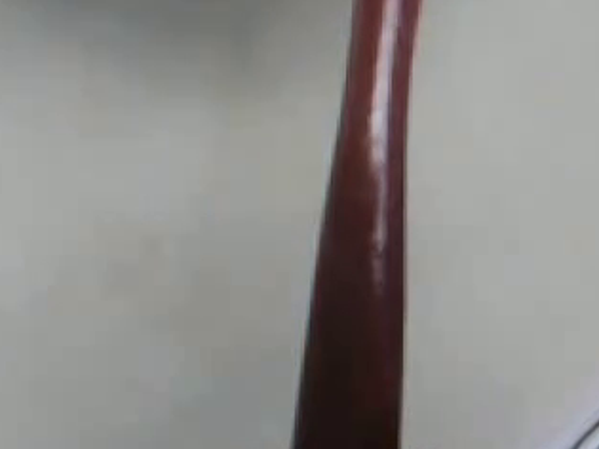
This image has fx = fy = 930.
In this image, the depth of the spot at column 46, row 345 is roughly 23.4cm.
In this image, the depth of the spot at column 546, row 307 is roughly 38.4cm.
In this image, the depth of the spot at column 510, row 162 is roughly 30.4cm.
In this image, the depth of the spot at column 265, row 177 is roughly 24.3cm.
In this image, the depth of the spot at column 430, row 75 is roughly 25.7cm.
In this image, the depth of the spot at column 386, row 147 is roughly 11.0cm.
